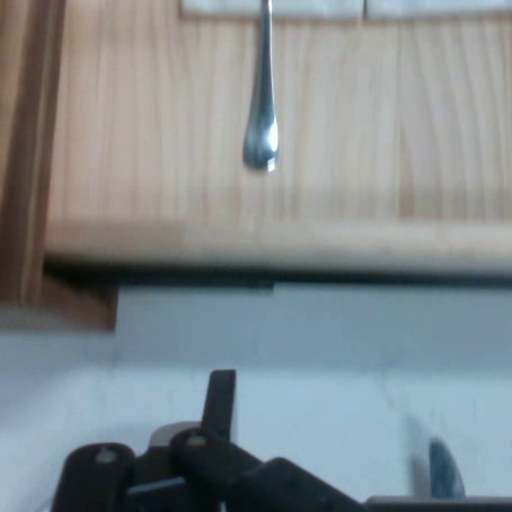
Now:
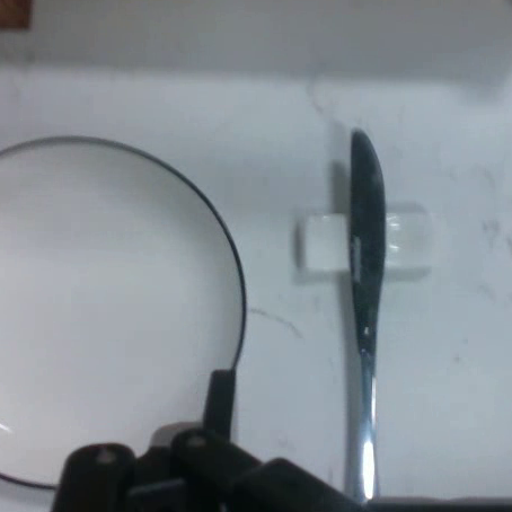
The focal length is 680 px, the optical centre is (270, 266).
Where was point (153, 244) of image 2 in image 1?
out of view
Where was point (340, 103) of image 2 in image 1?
[412, 397]
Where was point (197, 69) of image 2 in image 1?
[273, 366]
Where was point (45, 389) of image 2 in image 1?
out of view
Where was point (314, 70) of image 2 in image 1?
[384, 364]
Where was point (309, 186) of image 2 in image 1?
[387, 484]
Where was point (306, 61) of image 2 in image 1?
[376, 355]
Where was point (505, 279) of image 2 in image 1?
out of view
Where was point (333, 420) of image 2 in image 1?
out of view
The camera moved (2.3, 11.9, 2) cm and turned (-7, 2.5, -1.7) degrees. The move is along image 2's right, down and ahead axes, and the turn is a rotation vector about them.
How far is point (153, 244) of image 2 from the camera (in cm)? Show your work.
Match in image 1: out of view, so can't triangulate
Depth ≈ 37.0 cm
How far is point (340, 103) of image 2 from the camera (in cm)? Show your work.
Match in image 1: (412, 397)
Lens distortion: small
Without the rotation = (412, 397) rotated by (7, -2.5, 1.7) degrees = (377, 315)
Parallax in y = 315 - 103 = 212 px
Pixels from centre = 315 - 266 = 49 px
Depth = (focal length * move down - pixels from centre * move ahead) / parallax = (680 * 11.9 - 49 * 2) / 212 = (8092 - 98) / 212 = 7994 / 212 = 37.7 cm
